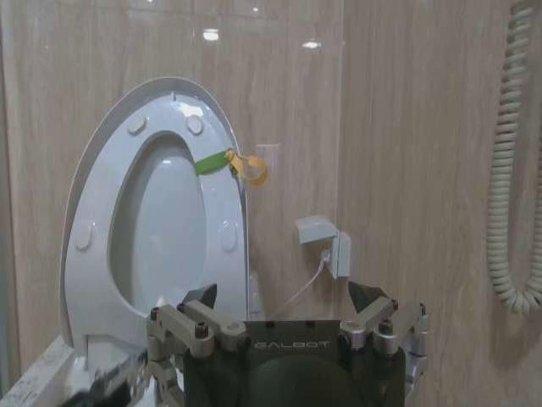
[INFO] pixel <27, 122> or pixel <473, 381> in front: Pixel <473, 381>.
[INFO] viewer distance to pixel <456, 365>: 15.3 inches.
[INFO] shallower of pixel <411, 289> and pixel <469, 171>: Pixel <469, 171>.
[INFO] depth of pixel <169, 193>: 25.0 inches.
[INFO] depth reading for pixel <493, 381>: 13.0 inches.
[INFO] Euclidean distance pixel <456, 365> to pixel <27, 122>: 46.9 inches.
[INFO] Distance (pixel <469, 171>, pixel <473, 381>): 8.3 inches.
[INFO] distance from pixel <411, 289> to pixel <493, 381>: 7.1 inches.
